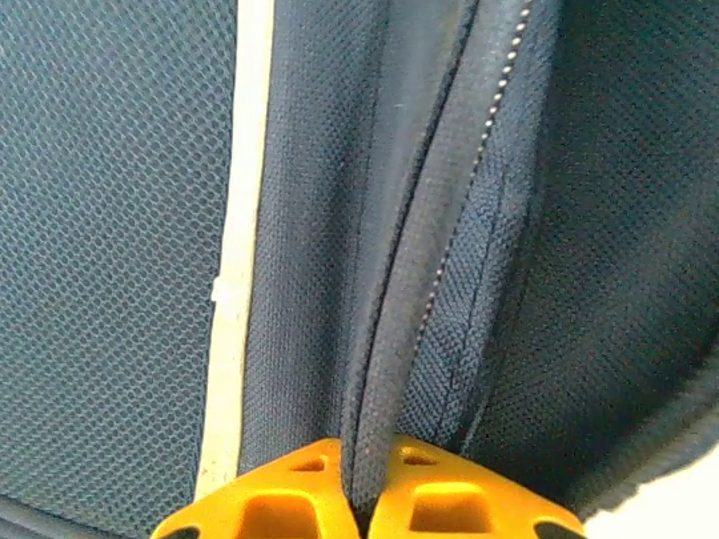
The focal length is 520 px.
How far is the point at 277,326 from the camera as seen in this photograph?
0.104 meters

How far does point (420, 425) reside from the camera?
0.313 ft

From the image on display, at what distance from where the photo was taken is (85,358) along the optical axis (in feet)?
0.361

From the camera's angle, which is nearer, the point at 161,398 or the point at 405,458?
the point at 405,458

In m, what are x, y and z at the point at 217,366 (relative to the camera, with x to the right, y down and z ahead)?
(-0.030, 0.020, 0.109)

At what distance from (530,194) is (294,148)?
0.044 metres

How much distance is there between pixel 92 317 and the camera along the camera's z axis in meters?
0.109

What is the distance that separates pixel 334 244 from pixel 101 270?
5.0cm

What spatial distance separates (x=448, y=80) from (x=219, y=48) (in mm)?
57

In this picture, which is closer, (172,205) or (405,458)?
(405,458)

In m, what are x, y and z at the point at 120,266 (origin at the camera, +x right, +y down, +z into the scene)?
(-0.050, -0.001, 0.107)

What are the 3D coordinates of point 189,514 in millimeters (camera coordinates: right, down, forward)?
(-22, 32, 66)

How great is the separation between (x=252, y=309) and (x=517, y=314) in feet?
0.169

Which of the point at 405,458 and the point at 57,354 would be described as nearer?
the point at 405,458

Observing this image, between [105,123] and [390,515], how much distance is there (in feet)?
0.294

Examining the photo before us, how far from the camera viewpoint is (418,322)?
0.066 m

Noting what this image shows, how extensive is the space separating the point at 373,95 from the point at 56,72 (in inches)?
2.49

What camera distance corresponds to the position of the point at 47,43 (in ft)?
0.327

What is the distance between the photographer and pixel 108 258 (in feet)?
0.350

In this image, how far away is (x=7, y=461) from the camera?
0.118 meters

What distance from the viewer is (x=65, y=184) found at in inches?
4.15
